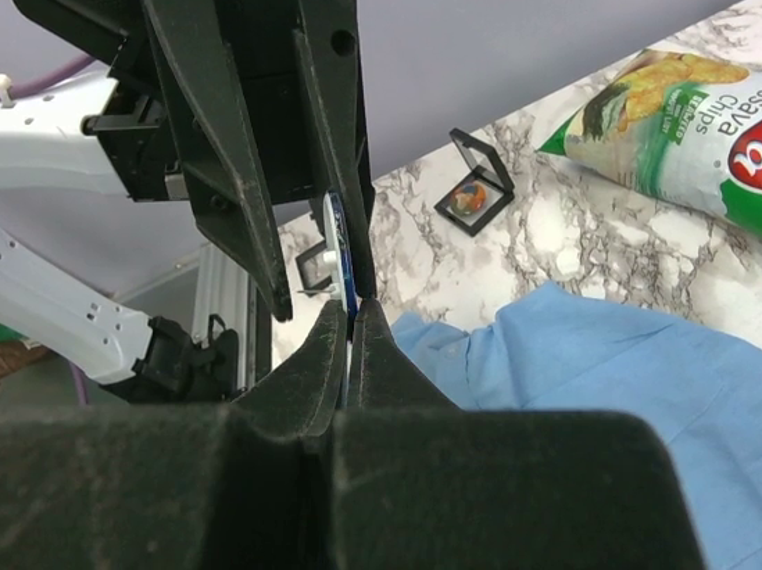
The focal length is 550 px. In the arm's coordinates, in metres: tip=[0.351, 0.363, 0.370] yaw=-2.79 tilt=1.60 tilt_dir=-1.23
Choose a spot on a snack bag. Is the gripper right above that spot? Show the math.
Snack bag: pixel (703, 133)
Spot straight below the gripper: (576, 565)
Error right in the image ≈ 0.189 m
Error up in the image ≈ 0.281 m
Image right, in the arm's axes = (cos(yaw), sin(yaw)) = (cos(-2.79), sin(-2.79)) = (-0.939, -0.344)
Image up, in the arm's axes = (-sin(yaw), cos(yaw)) = (0.344, -0.939)
Move = error right * image right + error up * image up = 0.189 * (-0.939, -0.344) + 0.281 * (0.344, -0.939) = (-0.081, -0.329) m
New position = tip + move = (0.351, 0.363) + (-0.081, -0.329) = (0.270, 0.034) m
Length of the move = sqrt((-0.081)^2 + (-0.329)^2) = 0.339 m
Lined up (within 0.02 m)? 0.339 >= 0.02, so no
